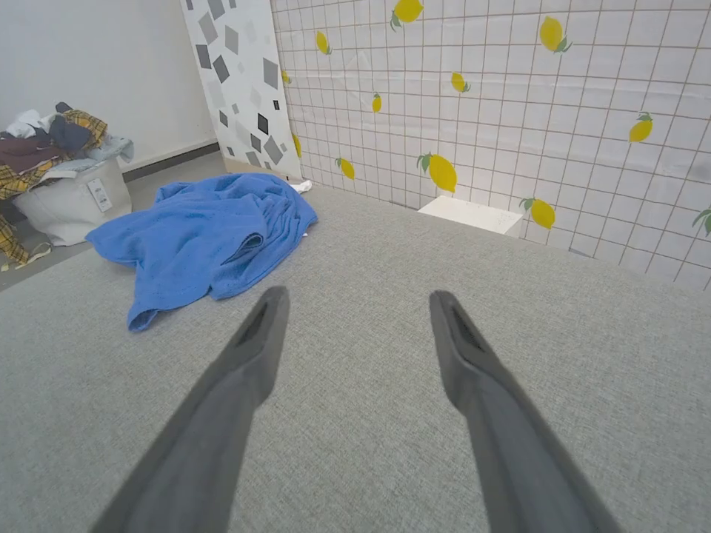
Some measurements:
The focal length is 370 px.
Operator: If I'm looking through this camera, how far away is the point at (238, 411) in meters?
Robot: 0.073
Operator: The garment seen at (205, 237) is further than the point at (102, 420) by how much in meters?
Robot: 0.118
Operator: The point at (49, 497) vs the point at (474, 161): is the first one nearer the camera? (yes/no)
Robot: yes
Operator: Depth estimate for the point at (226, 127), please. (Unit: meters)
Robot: 1.546
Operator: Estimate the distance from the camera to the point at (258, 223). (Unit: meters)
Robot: 0.335
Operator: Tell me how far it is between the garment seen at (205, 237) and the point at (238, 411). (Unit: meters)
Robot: 0.302
